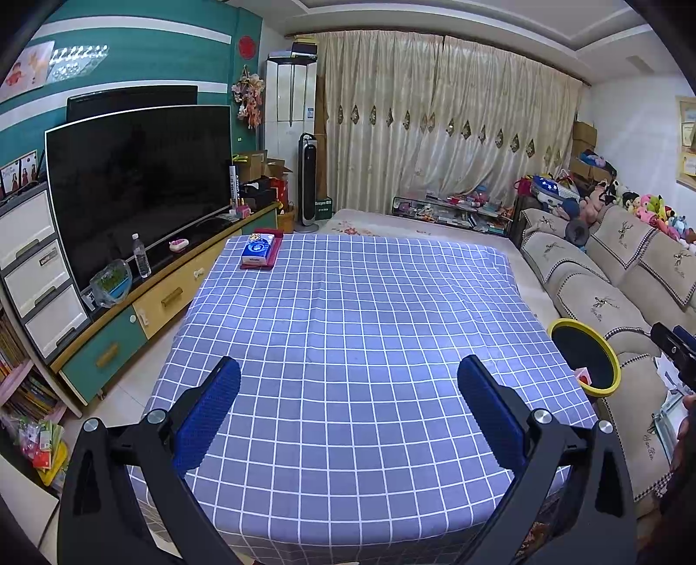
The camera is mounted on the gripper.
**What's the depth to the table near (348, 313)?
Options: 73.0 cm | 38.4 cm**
38.4 cm

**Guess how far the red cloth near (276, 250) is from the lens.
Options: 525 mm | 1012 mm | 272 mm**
525 mm

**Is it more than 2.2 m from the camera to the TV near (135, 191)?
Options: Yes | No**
No

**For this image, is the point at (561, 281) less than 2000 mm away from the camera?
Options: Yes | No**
Yes

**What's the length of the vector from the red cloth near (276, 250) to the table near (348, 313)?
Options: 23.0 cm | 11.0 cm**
23.0 cm

